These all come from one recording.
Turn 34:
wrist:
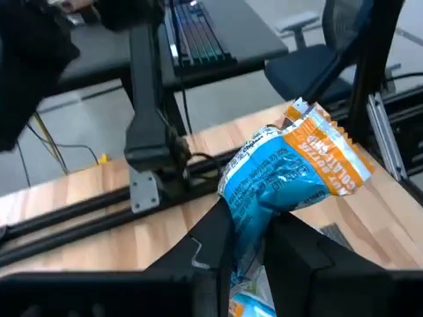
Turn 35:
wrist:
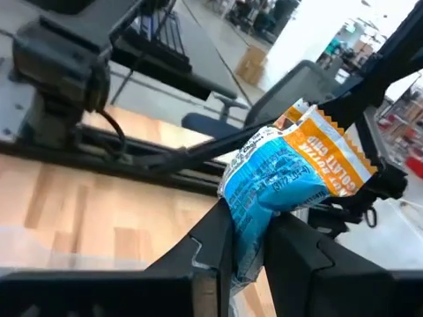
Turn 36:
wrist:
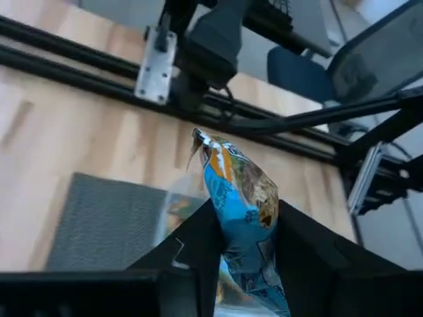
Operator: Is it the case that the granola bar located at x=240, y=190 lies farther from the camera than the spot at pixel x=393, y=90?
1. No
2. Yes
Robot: 1
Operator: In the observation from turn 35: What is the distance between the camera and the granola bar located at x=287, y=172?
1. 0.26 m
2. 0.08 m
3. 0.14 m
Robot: 2
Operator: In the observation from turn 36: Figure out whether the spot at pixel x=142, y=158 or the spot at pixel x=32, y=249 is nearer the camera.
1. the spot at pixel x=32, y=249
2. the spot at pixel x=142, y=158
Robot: 1
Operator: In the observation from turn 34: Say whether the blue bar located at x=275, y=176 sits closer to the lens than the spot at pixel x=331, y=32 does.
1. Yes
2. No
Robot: 1
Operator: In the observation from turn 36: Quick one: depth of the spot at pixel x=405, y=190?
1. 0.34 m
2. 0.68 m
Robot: 2
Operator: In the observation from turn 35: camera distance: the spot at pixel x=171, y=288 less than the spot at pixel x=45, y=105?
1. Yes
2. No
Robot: 1
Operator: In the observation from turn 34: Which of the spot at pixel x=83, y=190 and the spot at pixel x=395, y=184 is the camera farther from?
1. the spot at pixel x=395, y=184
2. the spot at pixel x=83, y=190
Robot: 2
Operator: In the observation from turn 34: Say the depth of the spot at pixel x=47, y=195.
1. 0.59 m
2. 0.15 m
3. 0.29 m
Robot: 1
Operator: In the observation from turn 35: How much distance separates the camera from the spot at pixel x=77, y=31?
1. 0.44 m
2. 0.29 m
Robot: 2
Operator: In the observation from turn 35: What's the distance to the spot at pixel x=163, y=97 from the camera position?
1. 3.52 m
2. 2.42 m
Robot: 2
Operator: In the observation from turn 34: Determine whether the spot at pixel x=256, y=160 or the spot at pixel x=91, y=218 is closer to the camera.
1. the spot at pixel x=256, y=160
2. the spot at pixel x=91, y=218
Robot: 1
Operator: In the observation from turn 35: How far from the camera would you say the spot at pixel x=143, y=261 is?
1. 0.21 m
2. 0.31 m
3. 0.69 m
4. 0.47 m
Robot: 2
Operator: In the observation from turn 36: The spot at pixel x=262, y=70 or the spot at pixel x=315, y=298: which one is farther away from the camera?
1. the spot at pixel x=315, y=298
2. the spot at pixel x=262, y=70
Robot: 2
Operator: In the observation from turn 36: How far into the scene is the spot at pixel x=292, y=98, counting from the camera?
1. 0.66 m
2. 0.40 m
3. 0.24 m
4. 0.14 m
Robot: 1
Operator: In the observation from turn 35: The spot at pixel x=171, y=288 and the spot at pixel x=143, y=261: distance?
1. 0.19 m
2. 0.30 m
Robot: 2
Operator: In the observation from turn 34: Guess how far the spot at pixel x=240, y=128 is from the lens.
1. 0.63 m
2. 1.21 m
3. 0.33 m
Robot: 1
